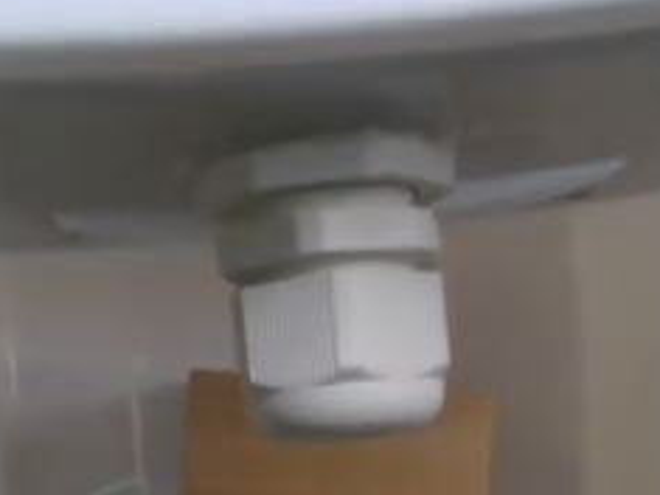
| length of the white fitting | 3.4 cm |
| the white fitting z distance from camera | 14.6 cm |
| the white fitting breadth | 2.4 cm |
